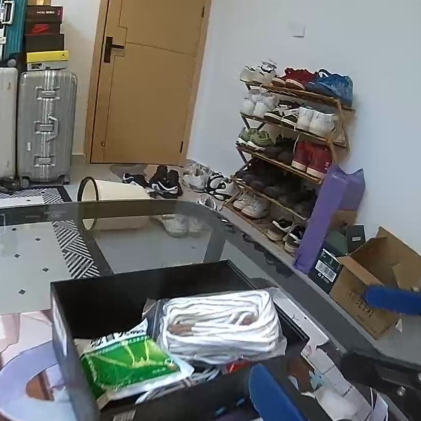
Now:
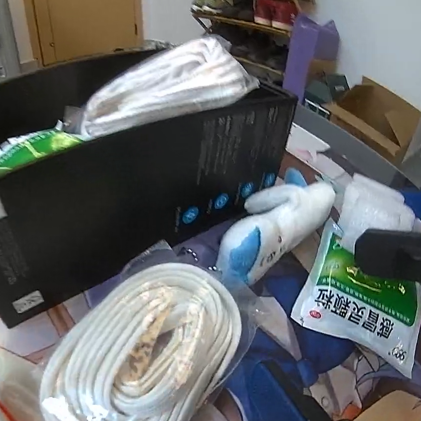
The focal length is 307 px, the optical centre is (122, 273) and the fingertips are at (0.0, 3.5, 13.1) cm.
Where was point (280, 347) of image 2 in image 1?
out of view
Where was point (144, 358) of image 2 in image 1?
out of view
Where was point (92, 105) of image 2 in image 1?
[170, 312]
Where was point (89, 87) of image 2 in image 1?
[168, 292]
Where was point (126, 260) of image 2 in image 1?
out of view
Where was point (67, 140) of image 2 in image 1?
[155, 349]
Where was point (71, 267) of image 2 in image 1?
out of view
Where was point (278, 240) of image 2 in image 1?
out of view
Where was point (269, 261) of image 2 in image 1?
out of view
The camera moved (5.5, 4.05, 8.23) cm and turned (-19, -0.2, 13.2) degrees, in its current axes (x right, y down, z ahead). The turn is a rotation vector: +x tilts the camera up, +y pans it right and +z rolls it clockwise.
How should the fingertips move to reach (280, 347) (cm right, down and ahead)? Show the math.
In image 1: out of view, so can't triangulate
Depth ~ 11.9 cm
Right of the camera ~ 6.9 cm
Down from the camera ~ 3.2 cm
Offset = (right, down, depth) - fingertips = (6.9, 3.2, 11.9) - (0.0, 3.5, 13.1) = (6.9, -0.3, -1.2) cm
Between the fingers? no
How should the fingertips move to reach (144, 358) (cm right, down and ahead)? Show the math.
In image 1: out of view, so can't triangulate
Depth ~ 10.0 cm
Right of the camera = (x - centre x) * depth / focal length = (144 - 122) * 10.0 / 307 = 0.7 cm
Down from the camera = (y - centre y) * depth / focal length = (358 - 273) * 10.0 / 307 = 2.8 cm
Offset = (right, down, depth) - fingertips = (0.7, 2.8, 10.0) - (0.0, 3.5, 13.1) = (0.7, -0.7, -3.1) cm
Between the fingers? maybe
